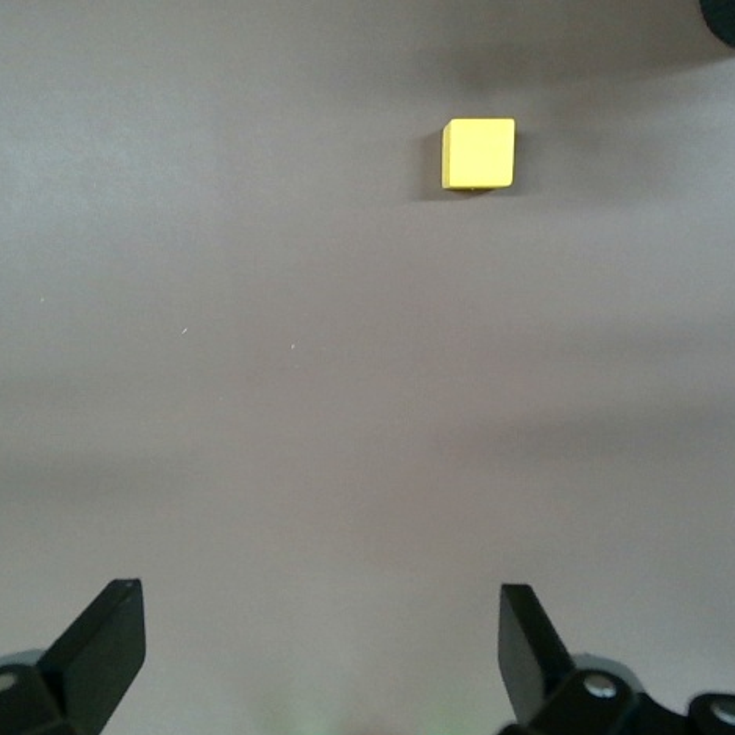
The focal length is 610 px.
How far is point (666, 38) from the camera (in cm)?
49.4
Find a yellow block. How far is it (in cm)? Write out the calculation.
Position in the image: (477, 141)
Edges: (442, 153), (513, 153)
Size in the image = 513 − 442 = 71 px
Physical size ≈ 5.5 cm
Depth = focal length × physical size / size in the image = 610 × 5.5 / 71 = 47.3 cm
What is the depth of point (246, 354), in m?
0.558
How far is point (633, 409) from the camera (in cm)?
56.8
